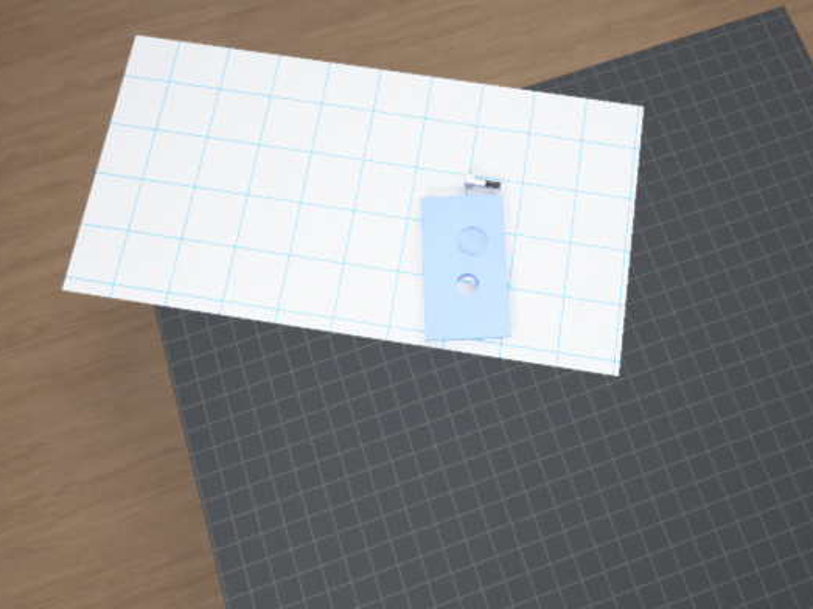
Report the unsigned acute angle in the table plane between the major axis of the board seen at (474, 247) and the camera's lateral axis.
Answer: 88°.
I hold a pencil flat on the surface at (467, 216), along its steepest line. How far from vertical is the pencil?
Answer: 90°.
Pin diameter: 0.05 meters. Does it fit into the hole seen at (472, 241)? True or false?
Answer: False.
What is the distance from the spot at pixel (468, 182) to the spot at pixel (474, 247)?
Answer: 0.07 meters.
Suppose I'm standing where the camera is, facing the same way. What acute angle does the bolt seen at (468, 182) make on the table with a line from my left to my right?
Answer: 10°.
